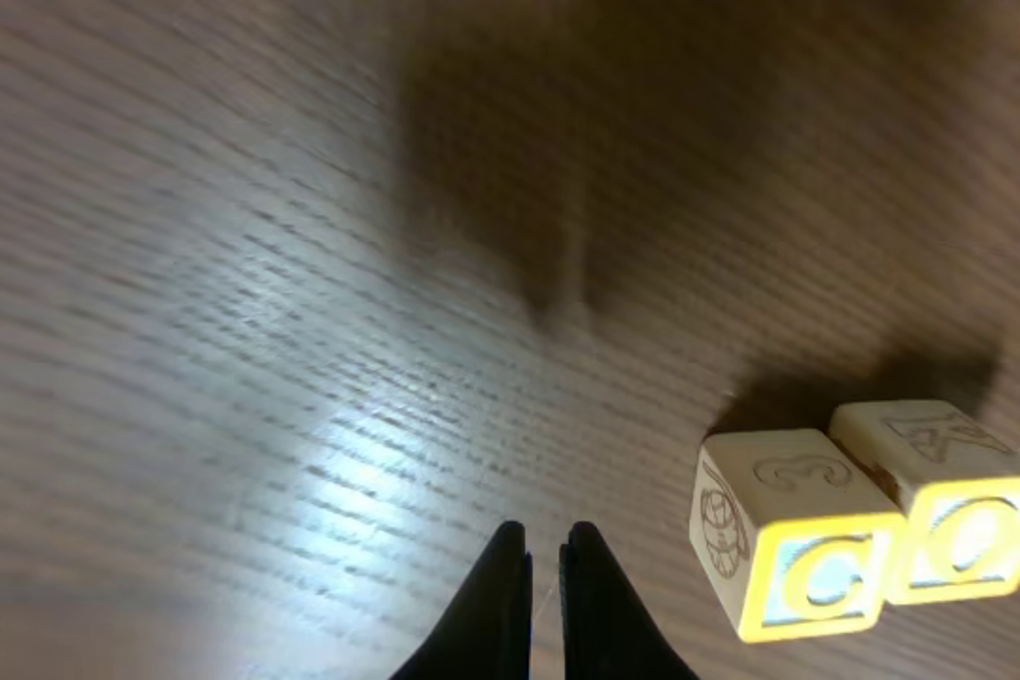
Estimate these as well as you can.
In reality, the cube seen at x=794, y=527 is 4.2 cm wide.
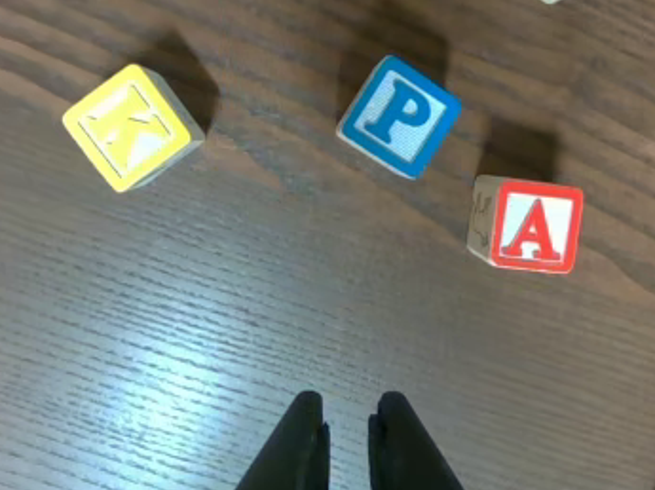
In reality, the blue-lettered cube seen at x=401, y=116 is 3.1 cm wide.
